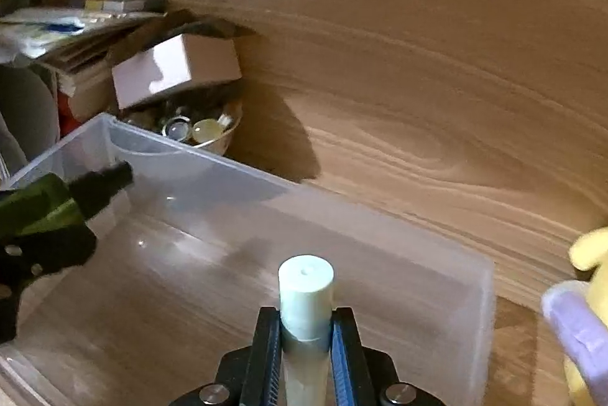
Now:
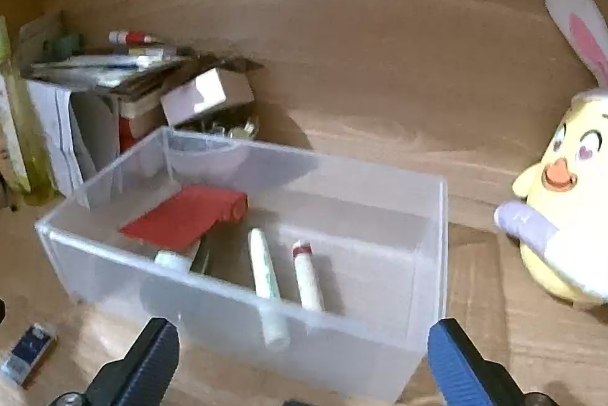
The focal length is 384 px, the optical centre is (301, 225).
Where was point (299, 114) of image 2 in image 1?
[300, 104]
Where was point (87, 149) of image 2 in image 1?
[14, 134]
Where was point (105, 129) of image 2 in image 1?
[40, 108]
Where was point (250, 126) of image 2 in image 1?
[227, 117]
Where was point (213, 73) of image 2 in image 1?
[178, 41]
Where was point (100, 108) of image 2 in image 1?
[32, 81]
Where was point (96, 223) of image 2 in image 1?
out of view
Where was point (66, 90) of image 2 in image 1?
out of view
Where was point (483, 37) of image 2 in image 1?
[579, 42]
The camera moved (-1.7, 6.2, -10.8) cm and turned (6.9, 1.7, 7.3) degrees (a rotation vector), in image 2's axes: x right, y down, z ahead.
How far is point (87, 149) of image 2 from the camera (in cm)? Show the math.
Match in image 1: (14, 134)
Lens distortion: too large to triangulate
Depth ≈ 33.2 cm
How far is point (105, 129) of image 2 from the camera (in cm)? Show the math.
Match in image 1: (40, 108)
Lens distortion: too large to triangulate
Depth ≈ 34.2 cm
